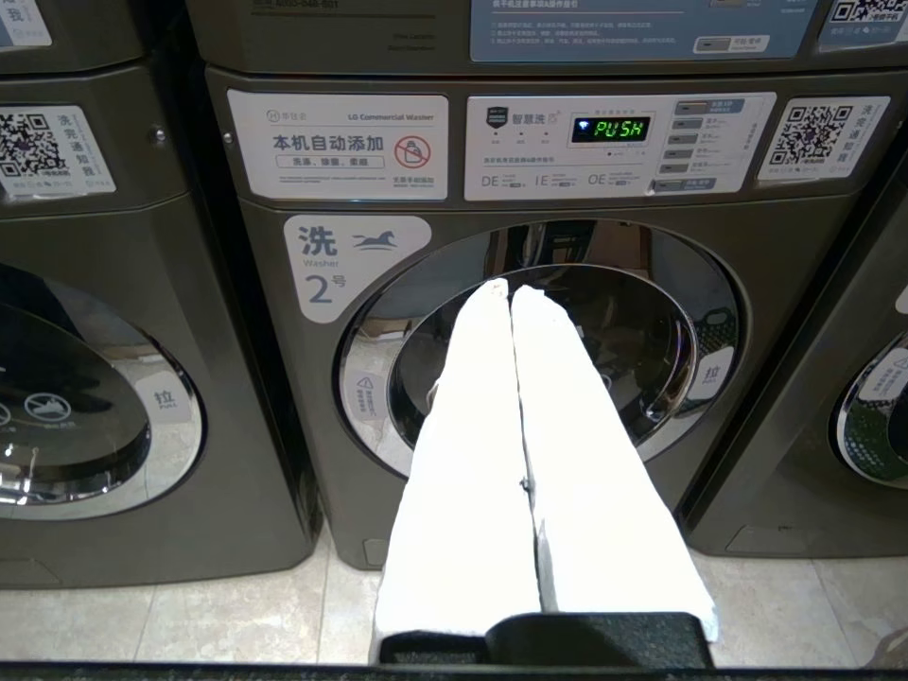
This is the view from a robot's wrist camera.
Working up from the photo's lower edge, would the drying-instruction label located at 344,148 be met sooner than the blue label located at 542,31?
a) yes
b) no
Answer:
a) yes
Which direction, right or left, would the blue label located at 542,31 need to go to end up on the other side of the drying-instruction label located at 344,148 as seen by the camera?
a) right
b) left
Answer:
b) left
